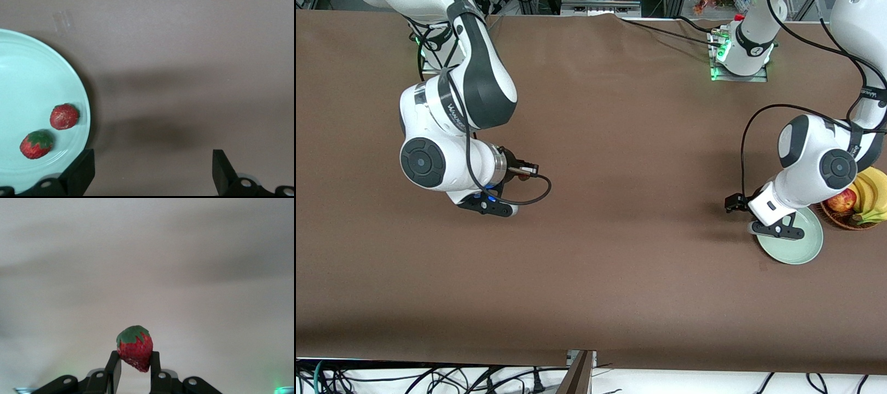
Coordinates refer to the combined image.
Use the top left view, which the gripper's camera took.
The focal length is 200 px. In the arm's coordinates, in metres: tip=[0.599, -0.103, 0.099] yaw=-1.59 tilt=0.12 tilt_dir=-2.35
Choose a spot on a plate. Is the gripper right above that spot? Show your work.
Plate: pixel (31, 86)
Spot straight below the gripper: (151, 111)
Gap right in the picture ≈ -0.148 m
Gap up in the picture ≈ 0.040 m
Picture right, in the arm's axes = (cos(yaw), sin(yaw)) = (cos(-1.59), sin(-1.59)) = (-0.019, -1.000)
Picture up, in the arm's axes = (-sin(yaw), cos(yaw)) = (1.000, -0.019)
Move = gap right * picture right + gap up * picture up = -0.148 * (-0.019, -1.000) + 0.040 * (1.000, -0.019) = (0.043, 0.147) m
Target = tip + move = (0.599, -0.103) + (0.043, 0.147) = (0.642, 0.044) m
Length of the move = sqrt(0.043^2 + 0.147^2) = 0.153 m
Lined up (within 0.02 m)? 0.153 >= 0.02, so no
